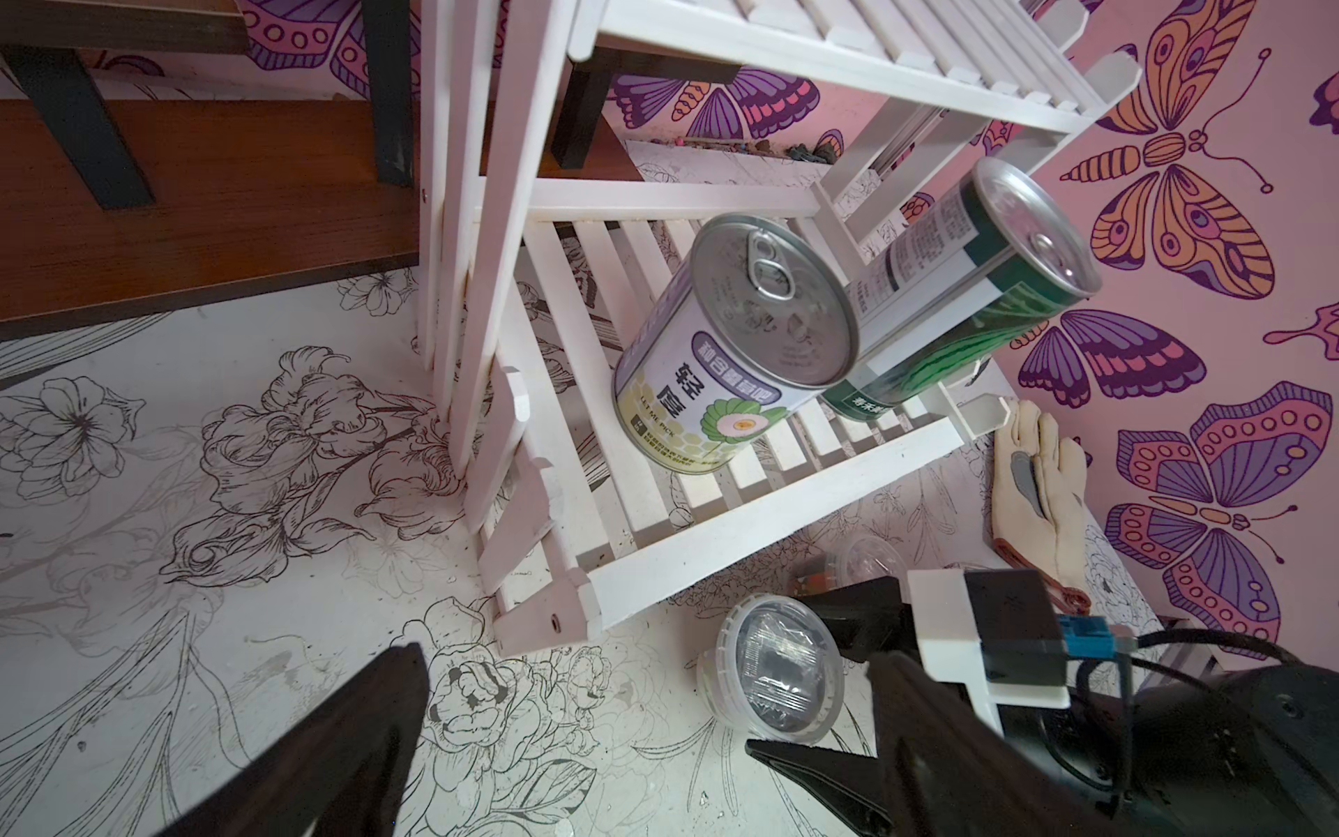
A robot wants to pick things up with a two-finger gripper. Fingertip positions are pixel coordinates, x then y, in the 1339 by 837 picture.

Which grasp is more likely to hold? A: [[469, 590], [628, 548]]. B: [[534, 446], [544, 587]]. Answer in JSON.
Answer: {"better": "A", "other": "finger_hits_object"}

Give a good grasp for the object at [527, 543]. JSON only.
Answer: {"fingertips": [[517, 575], [589, 552]]}

